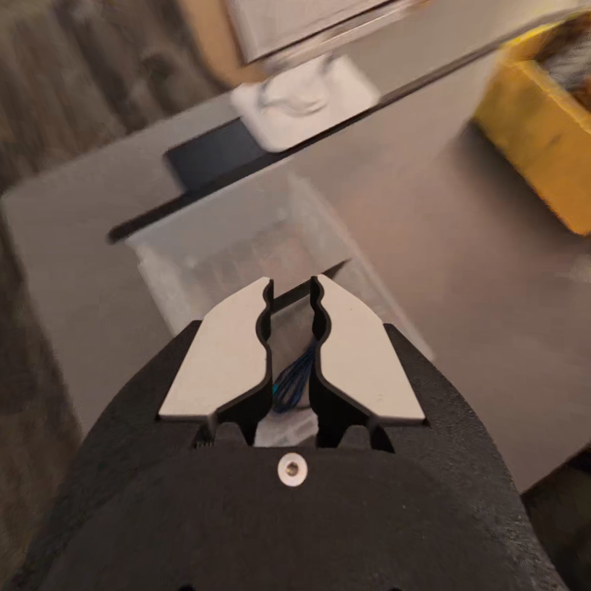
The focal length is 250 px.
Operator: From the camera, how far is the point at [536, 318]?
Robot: 35.7 centimeters
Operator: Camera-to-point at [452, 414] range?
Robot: 6.4 centimeters
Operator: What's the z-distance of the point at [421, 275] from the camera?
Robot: 37.4 centimeters
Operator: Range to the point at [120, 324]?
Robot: 35.8 centimeters
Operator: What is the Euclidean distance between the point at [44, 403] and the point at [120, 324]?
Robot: 111.4 centimeters
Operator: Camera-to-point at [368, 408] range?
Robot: 6.5 centimeters
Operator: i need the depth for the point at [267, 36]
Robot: 27.4 centimeters
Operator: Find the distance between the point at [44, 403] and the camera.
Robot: 102.9 centimeters
